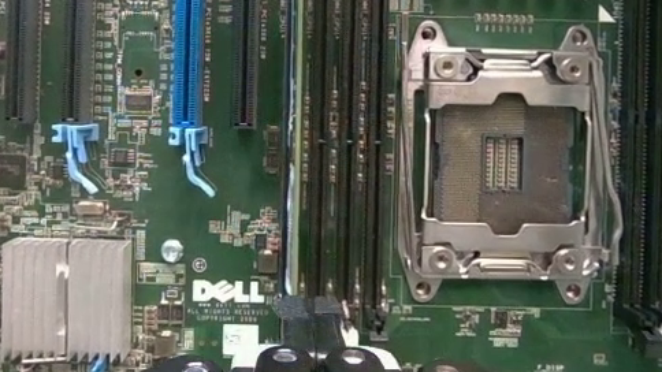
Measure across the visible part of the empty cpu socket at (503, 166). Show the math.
Real size ~ 8.4 cm
Endpoints: (502, 278), (506, 50)
Apparent size = sqrt((506 - 502)**2 + (278 - 50)**2) = 228 px
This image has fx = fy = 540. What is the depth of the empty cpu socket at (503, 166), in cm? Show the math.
Depth = focal length * real size / apparent size = 540 * 8.4 / 228 = 19.9 cm
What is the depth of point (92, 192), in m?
0.189
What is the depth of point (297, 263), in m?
0.198
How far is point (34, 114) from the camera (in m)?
0.199
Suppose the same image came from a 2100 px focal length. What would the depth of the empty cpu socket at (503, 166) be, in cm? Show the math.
Depth = focal length * real size / apparent size = 2100 * 8.4 / 228 = 77.4 cm
